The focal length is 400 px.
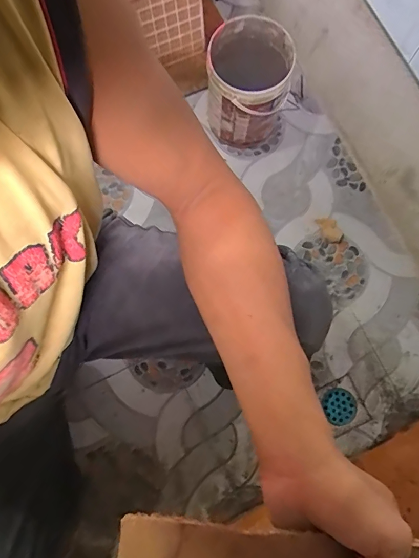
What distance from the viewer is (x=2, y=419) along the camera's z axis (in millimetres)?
506

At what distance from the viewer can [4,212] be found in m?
0.210

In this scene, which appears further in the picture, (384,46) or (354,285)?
(354,285)

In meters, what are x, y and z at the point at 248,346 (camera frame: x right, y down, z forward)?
(0.030, 0.052, 0.307)

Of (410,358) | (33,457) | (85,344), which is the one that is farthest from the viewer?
(410,358)

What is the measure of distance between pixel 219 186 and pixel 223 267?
74 mm

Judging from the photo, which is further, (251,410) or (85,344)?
(85,344)

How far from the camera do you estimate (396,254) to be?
36.29 inches

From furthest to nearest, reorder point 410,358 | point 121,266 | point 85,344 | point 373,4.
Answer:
point 410,358
point 373,4
point 85,344
point 121,266

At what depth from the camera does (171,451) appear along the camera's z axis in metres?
0.794

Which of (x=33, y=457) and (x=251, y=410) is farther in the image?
(x=33, y=457)

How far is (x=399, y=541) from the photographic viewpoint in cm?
24.5

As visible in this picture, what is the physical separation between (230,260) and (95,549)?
72.8cm

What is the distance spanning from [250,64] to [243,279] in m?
0.741

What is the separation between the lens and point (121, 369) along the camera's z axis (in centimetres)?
82.6

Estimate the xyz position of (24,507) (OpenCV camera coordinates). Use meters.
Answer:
(-0.270, 0.333, 0.578)

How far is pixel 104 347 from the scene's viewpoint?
1.612ft

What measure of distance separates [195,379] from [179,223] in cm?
53.4

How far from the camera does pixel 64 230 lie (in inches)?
10.34

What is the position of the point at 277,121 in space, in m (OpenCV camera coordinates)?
(0.172, -0.400, 1.004)

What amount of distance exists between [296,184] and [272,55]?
0.952ft

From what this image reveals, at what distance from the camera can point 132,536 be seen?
266 mm

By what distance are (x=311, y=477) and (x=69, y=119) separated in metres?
0.270
